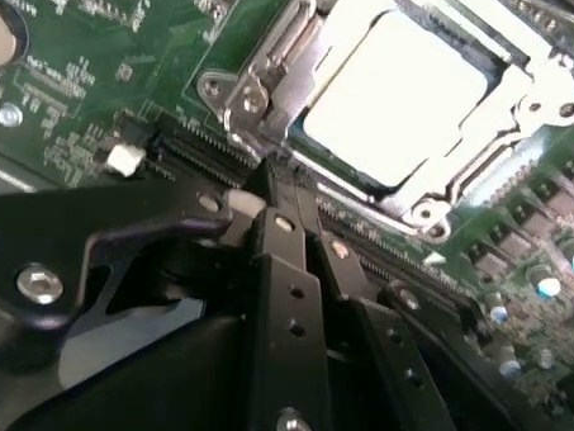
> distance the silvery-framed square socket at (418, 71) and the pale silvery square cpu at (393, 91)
0.9cm
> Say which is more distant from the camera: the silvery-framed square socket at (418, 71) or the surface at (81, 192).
The silvery-framed square socket at (418, 71)
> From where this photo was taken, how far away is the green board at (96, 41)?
14.8cm
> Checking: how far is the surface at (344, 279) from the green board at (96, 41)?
10.3cm
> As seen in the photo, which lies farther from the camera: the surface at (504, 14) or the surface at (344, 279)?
The surface at (504, 14)
